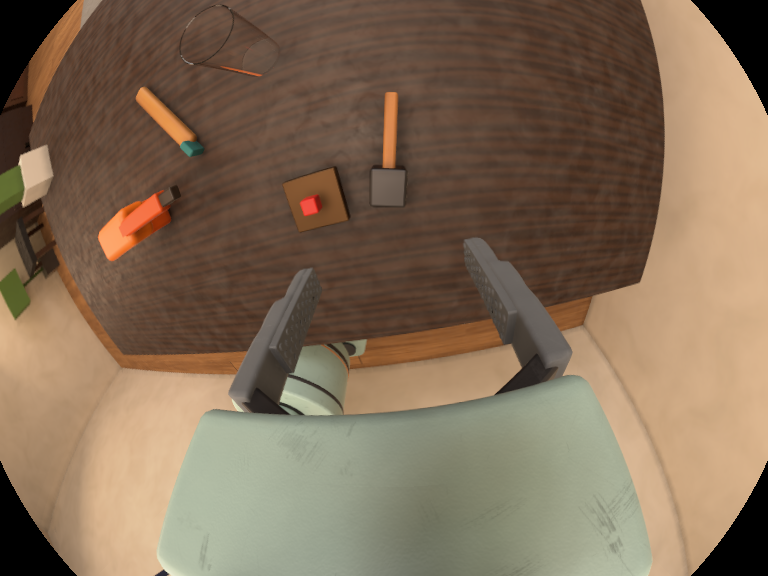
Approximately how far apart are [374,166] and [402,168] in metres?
0.041

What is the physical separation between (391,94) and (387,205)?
0.158m

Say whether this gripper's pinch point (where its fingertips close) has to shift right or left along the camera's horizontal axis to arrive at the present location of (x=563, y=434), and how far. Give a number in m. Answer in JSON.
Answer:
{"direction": "right", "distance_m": 0.025}

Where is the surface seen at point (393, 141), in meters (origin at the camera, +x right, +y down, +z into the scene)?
(0.013, -0.197, 0.302)

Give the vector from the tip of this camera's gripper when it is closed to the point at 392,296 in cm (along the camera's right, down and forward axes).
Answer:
(1.4, 2.9, 36.3)

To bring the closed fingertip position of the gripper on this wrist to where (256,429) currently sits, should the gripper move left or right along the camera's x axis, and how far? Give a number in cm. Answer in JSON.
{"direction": "left", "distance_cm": 2.8}

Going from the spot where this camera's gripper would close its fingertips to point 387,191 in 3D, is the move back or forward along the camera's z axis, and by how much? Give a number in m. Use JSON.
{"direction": "forward", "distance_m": 0.199}

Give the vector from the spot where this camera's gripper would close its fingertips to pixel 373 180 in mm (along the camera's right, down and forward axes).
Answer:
(-17, -134, 190)

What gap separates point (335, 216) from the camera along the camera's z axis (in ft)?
1.264

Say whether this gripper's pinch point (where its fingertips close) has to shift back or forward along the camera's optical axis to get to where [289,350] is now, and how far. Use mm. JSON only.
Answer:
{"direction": "back", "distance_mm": 40}

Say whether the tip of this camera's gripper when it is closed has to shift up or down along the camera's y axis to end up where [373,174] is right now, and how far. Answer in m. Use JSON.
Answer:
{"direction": "up", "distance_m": 0.141}

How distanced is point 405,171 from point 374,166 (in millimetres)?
49

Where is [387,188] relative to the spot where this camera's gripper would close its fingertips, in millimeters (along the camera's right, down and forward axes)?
(2, -125, 196)

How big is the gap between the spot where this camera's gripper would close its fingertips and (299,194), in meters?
0.298

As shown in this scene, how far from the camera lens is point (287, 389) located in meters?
0.556

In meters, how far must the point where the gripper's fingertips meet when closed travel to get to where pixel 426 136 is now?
0.299

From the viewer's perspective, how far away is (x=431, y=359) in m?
1.763

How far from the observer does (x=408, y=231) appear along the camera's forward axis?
1.382ft

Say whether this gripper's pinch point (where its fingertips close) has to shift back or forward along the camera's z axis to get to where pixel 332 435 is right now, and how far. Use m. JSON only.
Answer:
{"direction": "back", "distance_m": 0.096}

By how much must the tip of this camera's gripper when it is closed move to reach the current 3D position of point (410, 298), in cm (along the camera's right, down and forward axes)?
(5.0, 3.3, 36.5)
